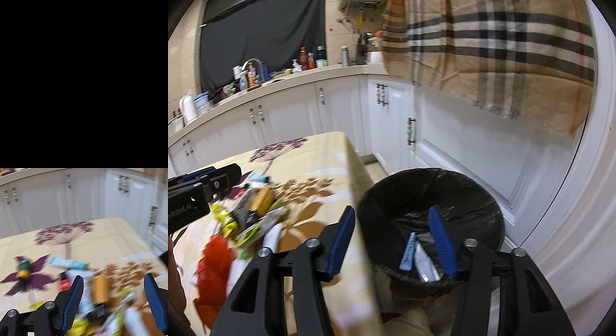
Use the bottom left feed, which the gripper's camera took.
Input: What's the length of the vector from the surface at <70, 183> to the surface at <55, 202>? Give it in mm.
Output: 195
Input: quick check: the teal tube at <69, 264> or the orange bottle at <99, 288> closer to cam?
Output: orange bottle
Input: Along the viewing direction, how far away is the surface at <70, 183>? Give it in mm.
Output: 976
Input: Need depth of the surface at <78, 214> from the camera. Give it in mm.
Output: 1174
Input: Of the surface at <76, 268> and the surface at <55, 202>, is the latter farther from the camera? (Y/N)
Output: Y.
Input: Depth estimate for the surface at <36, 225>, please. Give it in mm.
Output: 1111
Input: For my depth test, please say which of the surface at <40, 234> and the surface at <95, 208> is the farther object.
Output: surface at <95, 208>
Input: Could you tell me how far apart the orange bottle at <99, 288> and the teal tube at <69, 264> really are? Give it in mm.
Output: 85
